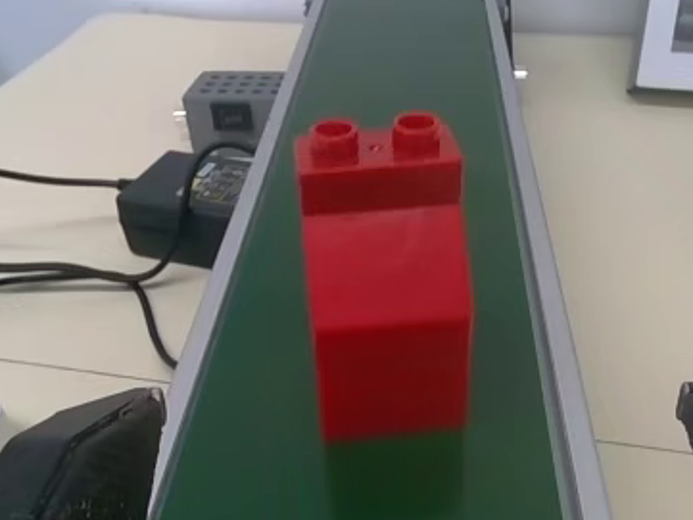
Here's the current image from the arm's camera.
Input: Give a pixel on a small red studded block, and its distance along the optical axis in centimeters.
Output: x=386, y=290, 15.2 centimetres
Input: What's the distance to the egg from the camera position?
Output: I'd need a view that shows the egg, and this one doesn't.
